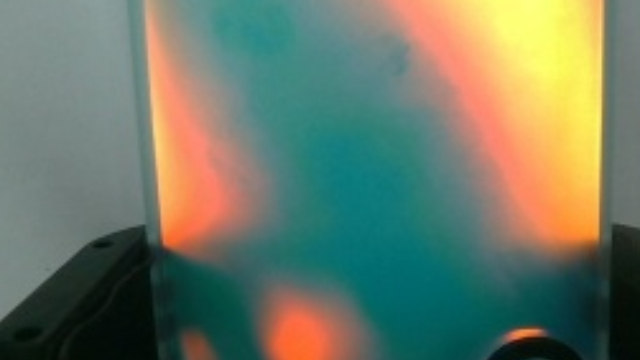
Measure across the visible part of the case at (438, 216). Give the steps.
Physical size ≈ 6.4 cm
Opposite edges: (148, 221), (602, 214)
Size in the image = √((602 - 148)² + (221 - 214)²) = 454 px
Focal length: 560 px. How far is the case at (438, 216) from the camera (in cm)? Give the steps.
Depth = focal length × physical size / size in the image = 560 × 6.4 / 454 = 7.9 cm
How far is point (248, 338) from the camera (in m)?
0.079
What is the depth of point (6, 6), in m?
0.094
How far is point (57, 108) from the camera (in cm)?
9.6
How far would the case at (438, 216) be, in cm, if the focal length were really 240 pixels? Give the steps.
Depth = focal length × physical size / size in the image = 240 × 6.4 / 454 = 3.4 cm
